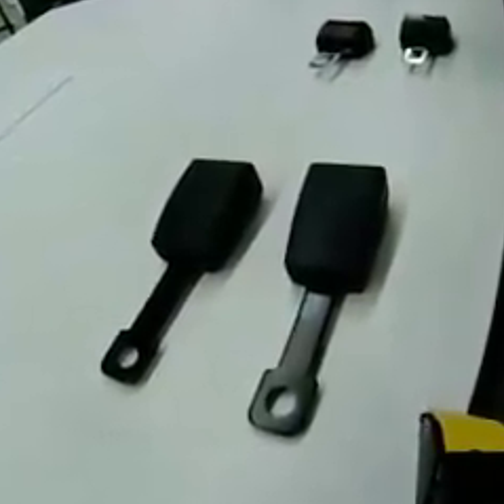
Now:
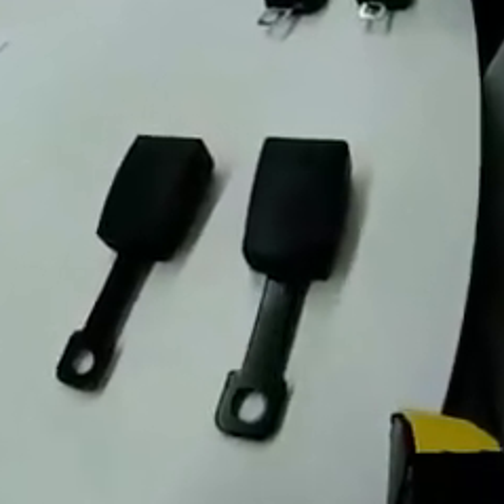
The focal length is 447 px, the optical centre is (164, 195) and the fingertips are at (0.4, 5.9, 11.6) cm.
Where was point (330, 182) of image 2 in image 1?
[367, 204]
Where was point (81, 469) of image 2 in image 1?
[115, 458]
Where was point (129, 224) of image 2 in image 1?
[181, 237]
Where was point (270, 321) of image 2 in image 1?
[307, 327]
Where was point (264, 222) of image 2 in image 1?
[306, 238]
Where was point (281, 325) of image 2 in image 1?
[317, 331]
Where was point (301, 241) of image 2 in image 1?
[339, 256]
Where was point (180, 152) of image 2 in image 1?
[231, 174]
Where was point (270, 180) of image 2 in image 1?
[313, 201]
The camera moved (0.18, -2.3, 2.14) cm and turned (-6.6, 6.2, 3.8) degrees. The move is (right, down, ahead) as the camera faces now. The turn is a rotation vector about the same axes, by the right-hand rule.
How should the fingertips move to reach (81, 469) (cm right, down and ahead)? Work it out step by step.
Match in image 1: (115, 458)
Lens distortion: too large to triangulate
Depth ≈ 19.3 cm
Right of the camera ≈ -4.2 cm
Down from the camera ≈ 13.8 cm
Offset = (right, down, depth) − fingertips = (-4.2, 13.8, 19.3) − (0.4, 5.9, 11.6) = (-4.6, 7.9, 7.7) cm
Would the fingertips close on that exact spot? no
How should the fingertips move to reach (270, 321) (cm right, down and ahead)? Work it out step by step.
Match in image 1: (307, 327)
Lens distortion: large, but it has little effect on this depth
Without the rotation = (307, 327) rotated by (6.6, -6.2, -3.8) degrees = (259, 262)
Disparity in y = 262 − 321 = -59 px
Pixels from centre = 262 − 195 = 67 px
Depth = (focal length × move down − pixels from centre × move ahead) ÷ disparity = (447 × (-2.3) − 67 × 2.14) ÷ (-59) = (-1028.1 − 143.38) ÷ (-59) = -1171.48 ÷ (-59) = 19.9 cm
Right of the camera ≈ 4.9 cm
Down from the camera ≈ 5.8 cm
Offset = (right, down, depth) − fingertips = (4.9, 5.8, 19.9) − (0.4, 5.9, 11.6) = (4.5, -0.1, 8.3) cm
Would the fingertips close on that exact spot? no
